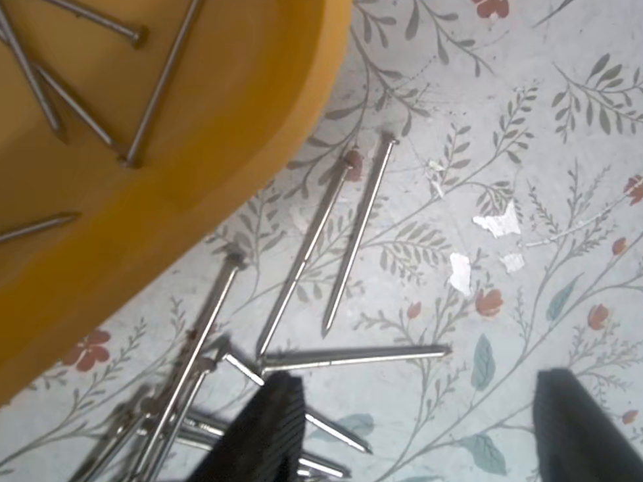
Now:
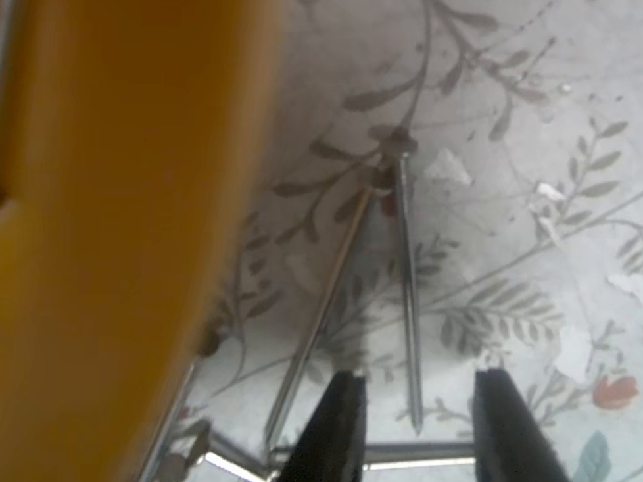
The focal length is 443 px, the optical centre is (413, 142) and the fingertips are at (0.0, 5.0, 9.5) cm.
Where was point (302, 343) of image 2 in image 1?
[294, 270]
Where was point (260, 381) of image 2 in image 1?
[266, 300]
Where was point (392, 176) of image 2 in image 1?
[352, 157]
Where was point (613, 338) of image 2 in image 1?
[482, 261]
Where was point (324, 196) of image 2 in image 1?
[313, 169]
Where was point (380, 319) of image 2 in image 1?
[344, 250]
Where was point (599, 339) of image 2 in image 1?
[474, 262]
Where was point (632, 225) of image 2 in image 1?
[481, 185]
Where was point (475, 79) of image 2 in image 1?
[391, 103]
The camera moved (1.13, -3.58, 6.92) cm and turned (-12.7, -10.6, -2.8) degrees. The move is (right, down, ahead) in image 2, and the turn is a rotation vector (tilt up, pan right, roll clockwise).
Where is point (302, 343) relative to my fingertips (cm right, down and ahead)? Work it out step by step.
Match in image 1: (294, 270)
Lens distortion: small
Without the rotation = (294, 270) rotated by (12.7, 10.6, 2.8) degrees = (378, 162)
Parallax in y = 162 − 343 = -181 px
Pixels from centre = 162 − 142 = 20 px
Depth = (focal length × move down − pixels from centre × move ahead) / parallax = (443 × (-3.58) − 20 × 6.92) / (-181) = (-1585.94 − 138.4) / (-181) = -1724.34 / (-181) = 9.5 cm
Right of the camera ≈ -2.4 cm
Down from the camera ≈ 4.1 cm
From the fingertips = (right, down, depth) − fingertips = (-2.4, 4.1, 9.5) − (0.0, 5.0, 9.5) = (-2.4, -0.9, 0.0) cm
Between the fingers? maybe
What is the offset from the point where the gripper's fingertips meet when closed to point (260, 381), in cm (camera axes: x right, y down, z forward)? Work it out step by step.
Match in image 1: (266, 300)
Lens distortion: small
Without the rotation = (266, 300) rotated by (12.7, 10.6, 2.8) degrees = (353, 187)
Parallax in y = 187 − 381 = -194 px
Pixels from centre = 187 − 142 = 45 px
Depth = (focal length × move down − pixels from centre × move ahead) / parallax = (443 × (-3.58) − 45 × 6.92) / (-194) = (-1585.94 − 311.4) / (-194) = -1897.34 / (-194) = 9.8 cm
Right of the camera ≈ -3.4 cm
Down from the camera ≈ 4.9 cm
From the fingertips = (right, down, depth) − fingertips = (-3.4, 4.9, 9.8) − (0.0, 5.0, 9.5) = (-3.4, -0.1, 0.3) cm
Between the fingers? maybe
